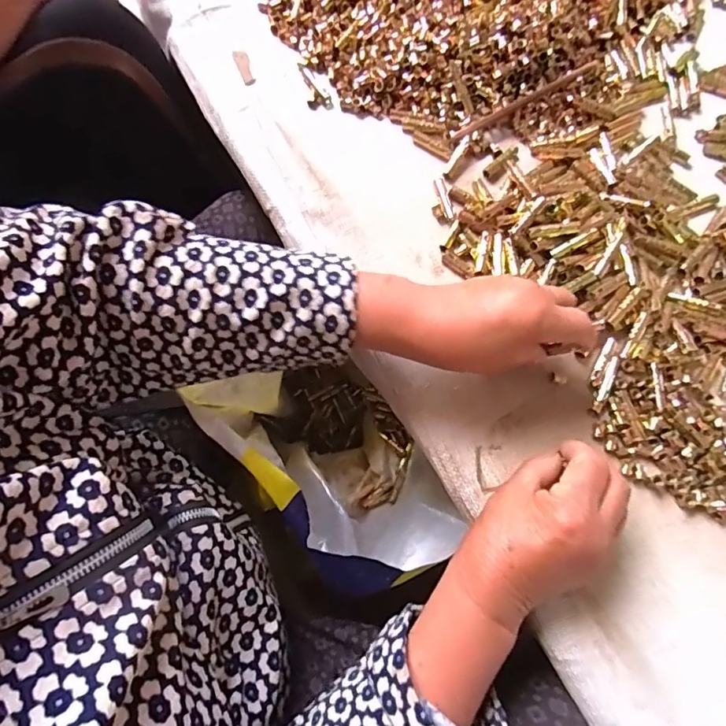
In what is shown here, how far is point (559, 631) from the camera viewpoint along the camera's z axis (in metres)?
0.326

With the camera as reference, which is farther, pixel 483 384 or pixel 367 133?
pixel 367 133

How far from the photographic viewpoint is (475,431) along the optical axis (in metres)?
0.366

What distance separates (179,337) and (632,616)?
35.0cm

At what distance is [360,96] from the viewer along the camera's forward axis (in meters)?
0.459

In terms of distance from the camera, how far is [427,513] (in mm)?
572

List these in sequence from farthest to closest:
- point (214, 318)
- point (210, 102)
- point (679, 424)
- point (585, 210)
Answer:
1. point (210, 102)
2. point (585, 210)
3. point (679, 424)
4. point (214, 318)

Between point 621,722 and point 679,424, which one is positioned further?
point 679,424

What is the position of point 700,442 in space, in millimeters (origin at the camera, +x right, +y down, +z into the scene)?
(245, 58, 360)

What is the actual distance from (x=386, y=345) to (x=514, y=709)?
260 millimetres

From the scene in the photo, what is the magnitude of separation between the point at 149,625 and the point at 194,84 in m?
0.465

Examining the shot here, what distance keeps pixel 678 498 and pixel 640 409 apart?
0.220 ft

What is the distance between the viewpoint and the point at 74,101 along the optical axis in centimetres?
45.4

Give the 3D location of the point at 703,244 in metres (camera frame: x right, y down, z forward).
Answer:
(0.284, -0.099, 0.414)

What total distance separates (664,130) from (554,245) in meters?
0.201

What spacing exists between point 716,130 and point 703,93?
0.148ft

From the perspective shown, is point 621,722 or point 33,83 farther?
point 33,83

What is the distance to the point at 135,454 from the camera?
1.236 feet

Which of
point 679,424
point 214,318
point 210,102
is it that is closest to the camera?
point 214,318

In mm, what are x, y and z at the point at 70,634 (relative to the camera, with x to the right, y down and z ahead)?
(-130, 121, 221)

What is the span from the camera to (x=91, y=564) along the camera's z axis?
9.32 inches

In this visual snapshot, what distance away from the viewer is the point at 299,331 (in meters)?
0.304

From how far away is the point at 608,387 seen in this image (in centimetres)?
38.0
